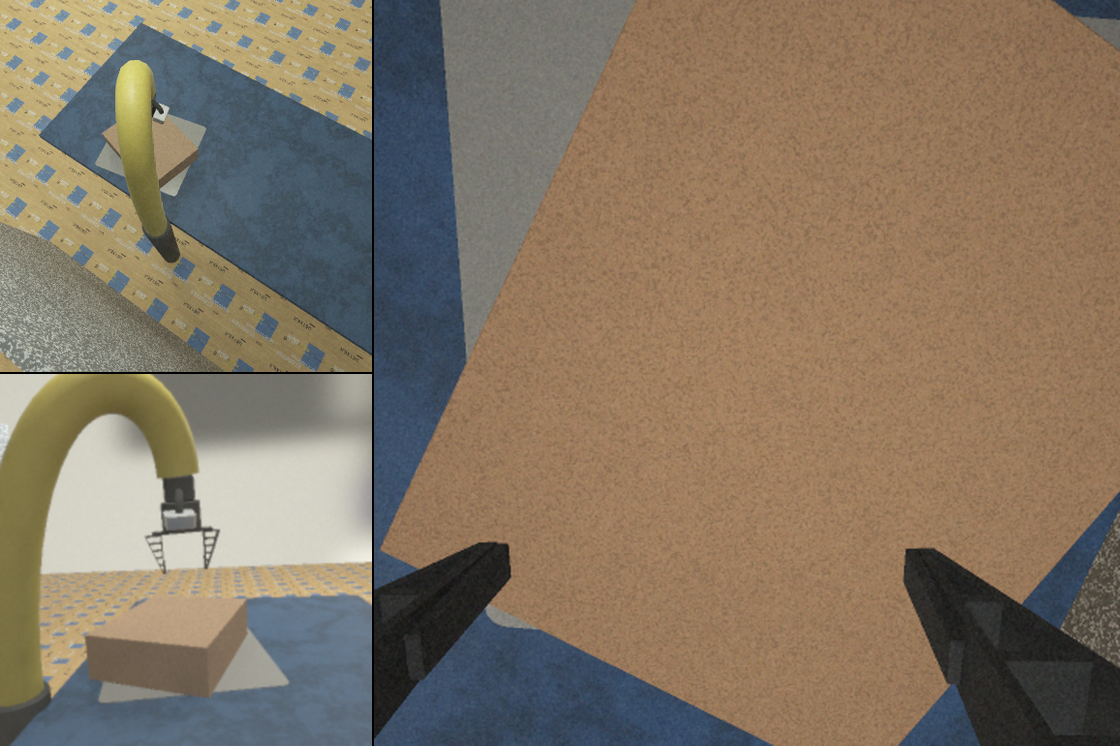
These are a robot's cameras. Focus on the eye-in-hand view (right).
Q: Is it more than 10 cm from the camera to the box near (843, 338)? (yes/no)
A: Yes
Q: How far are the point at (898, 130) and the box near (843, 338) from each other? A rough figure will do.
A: 6 cm
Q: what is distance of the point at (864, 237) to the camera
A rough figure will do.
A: 15 cm
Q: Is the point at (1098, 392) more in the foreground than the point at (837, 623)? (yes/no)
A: Yes
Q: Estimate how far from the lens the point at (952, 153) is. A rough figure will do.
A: 14 cm
